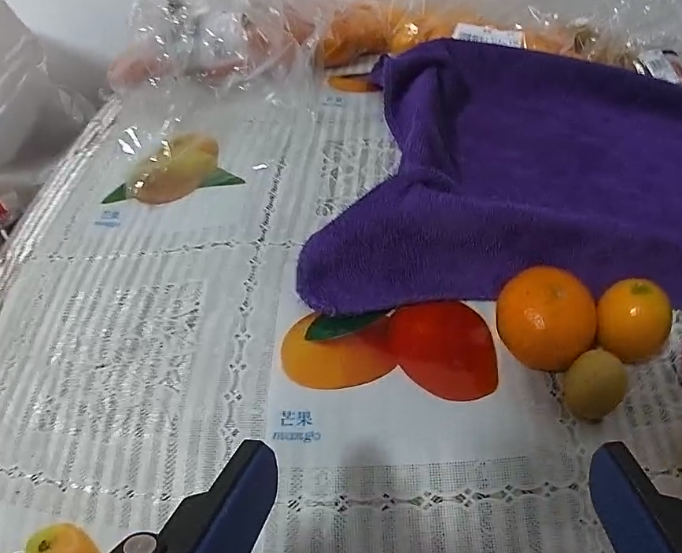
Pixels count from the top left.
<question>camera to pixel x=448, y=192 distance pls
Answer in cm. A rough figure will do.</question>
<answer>20</answer>
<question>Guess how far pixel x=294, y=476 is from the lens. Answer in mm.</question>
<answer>153</answer>
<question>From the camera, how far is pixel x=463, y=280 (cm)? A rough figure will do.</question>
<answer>20</answer>
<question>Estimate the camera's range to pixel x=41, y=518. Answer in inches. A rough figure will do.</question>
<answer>6</answer>
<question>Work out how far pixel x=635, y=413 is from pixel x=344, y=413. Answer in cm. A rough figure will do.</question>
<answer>11</answer>
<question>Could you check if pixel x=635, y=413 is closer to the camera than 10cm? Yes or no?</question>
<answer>No</answer>
